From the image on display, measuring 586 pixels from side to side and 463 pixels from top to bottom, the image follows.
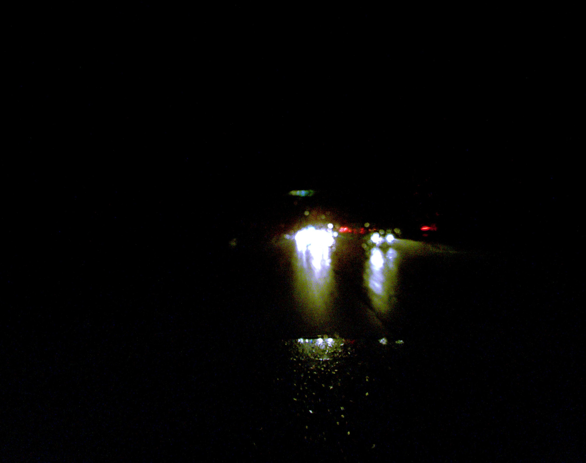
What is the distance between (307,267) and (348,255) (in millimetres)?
4869

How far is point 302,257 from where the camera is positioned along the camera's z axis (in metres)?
12.9

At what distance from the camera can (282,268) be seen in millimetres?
9347

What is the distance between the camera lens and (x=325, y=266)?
9607 mm

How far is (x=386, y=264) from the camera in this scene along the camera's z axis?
962 cm

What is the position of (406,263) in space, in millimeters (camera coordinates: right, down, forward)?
(5218, 1388, 9552)

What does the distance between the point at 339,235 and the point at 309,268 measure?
162 ft

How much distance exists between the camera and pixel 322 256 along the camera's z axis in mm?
13130

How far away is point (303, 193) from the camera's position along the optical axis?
67.1ft

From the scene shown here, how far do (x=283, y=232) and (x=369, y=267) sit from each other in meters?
49.5

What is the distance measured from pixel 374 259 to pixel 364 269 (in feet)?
10.1

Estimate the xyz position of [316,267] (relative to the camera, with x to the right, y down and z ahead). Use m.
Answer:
(1.02, 1.54, 9.35)

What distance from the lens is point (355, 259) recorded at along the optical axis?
11322 mm

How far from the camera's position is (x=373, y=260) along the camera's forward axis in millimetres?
10944

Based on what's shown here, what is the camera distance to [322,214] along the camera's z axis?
2.85m

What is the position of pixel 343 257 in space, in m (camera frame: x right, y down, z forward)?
(2.98, 1.42, 12.30)
